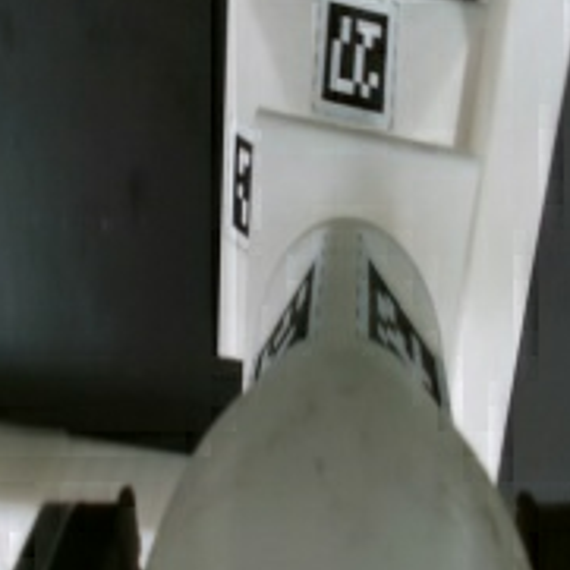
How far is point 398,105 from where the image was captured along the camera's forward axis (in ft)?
0.53

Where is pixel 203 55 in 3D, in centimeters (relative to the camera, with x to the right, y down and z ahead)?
(-3.0, -4.7, 17.9)

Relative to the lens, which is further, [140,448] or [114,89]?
[140,448]

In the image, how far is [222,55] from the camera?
0.18 meters

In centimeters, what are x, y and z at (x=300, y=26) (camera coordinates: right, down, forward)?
(0.5, -4.7, 16.1)

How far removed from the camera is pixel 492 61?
0.15 metres

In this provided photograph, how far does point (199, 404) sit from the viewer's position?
0.21 meters

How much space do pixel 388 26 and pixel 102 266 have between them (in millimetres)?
120

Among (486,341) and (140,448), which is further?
(140,448)

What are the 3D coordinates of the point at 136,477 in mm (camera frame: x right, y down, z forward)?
(-59, 43, 202)

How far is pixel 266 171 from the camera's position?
124mm

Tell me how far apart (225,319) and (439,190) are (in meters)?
0.09

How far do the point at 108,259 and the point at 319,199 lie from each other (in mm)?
107

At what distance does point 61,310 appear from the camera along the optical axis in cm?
20.3

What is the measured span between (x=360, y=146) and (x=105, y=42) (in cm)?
10.5

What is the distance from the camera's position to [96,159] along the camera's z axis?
0.19 m

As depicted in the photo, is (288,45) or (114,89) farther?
(114,89)

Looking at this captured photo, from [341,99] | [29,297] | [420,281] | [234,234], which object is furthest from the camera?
[29,297]

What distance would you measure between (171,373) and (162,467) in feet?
0.07

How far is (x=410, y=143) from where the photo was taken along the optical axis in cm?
12.4

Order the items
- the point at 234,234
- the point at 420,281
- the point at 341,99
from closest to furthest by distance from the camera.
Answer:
1. the point at 420,281
2. the point at 341,99
3. the point at 234,234

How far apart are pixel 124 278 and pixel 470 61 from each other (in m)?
0.14

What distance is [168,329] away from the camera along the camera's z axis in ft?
0.67
